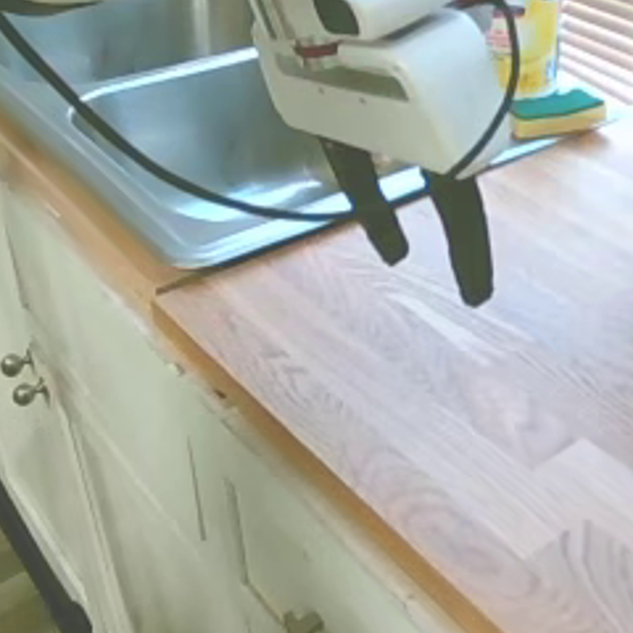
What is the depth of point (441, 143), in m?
0.521
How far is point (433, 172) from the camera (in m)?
0.561
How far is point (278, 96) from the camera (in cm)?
65.3
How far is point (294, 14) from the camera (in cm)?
52.3
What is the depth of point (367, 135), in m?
0.583
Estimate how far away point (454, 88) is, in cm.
50.3
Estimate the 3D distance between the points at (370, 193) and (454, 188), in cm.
10.3
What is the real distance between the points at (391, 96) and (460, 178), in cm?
6.1
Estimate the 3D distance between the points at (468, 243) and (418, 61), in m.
0.132
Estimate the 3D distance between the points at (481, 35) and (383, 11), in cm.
5.3
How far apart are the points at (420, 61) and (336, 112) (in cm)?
11.9
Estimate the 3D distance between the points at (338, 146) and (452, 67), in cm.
15.8
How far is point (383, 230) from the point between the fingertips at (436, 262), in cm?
4.4
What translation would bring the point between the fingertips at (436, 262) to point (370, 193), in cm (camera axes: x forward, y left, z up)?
0.7, 4.2, 4.3
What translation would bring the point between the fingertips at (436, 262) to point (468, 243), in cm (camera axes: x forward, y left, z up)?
-5.7, -2.0, 1.3
